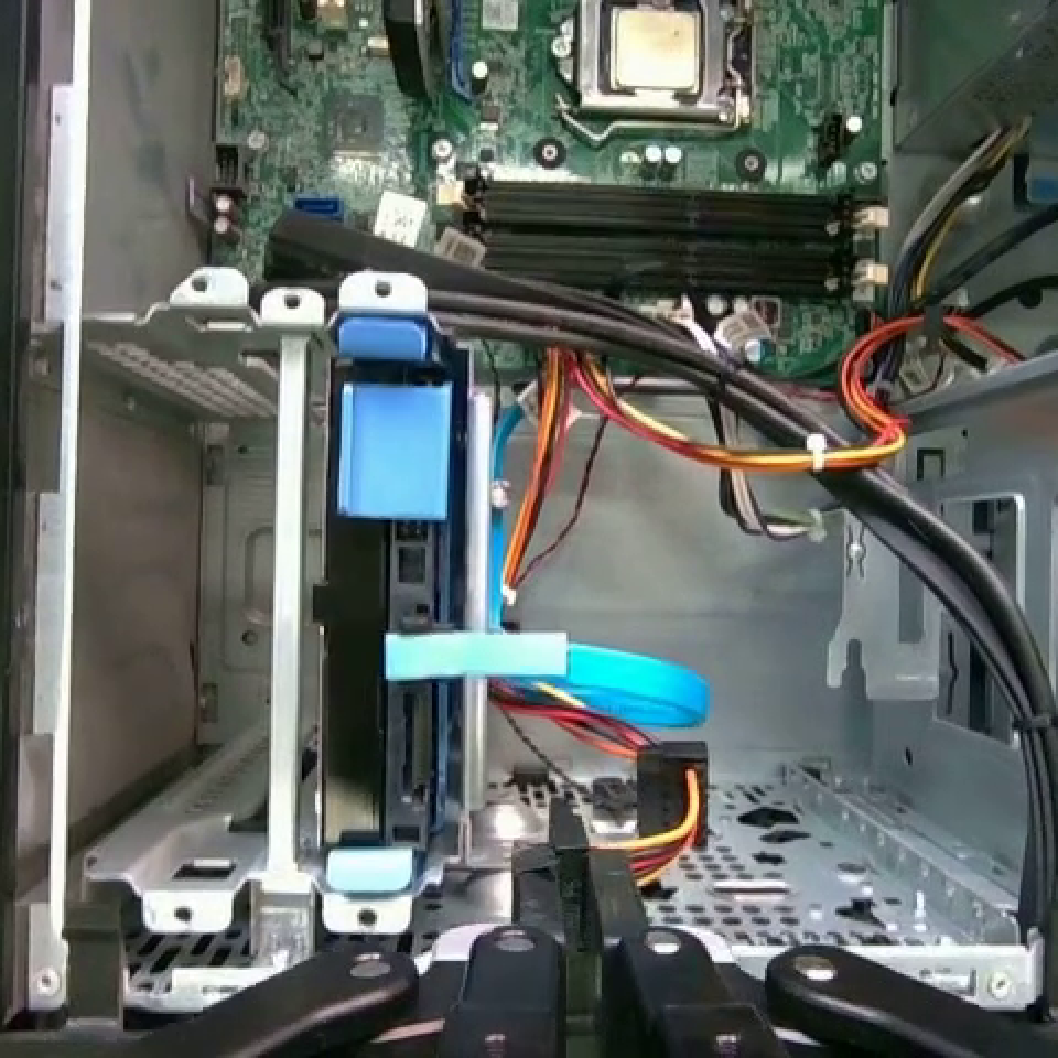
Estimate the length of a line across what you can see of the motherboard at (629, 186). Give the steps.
Physical size ~ 24.2 cm
Edge pixels: (217, 180), (880, 191)
Size in the image = sqrt((880 - 217)**2 + (191 - 180)**2) = 663 px
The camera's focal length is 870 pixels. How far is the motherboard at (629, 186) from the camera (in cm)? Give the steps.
Depth = focal length * physical size / size in the image = 870 * 24.2 / 663 = 31.8 cm
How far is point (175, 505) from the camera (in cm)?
29.1
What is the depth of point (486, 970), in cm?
10.3
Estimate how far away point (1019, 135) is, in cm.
31.1
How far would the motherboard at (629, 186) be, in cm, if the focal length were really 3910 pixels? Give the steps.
Depth = focal length * physical size / size in the image = 3910 * 24.2 / 663 = 142.7 cm
